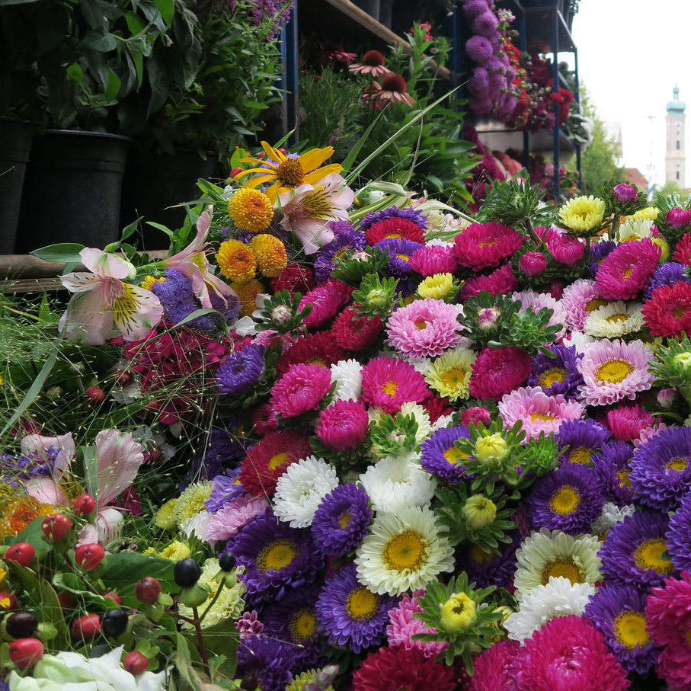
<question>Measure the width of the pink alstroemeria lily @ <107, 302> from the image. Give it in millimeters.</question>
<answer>66 millimeters</answer>
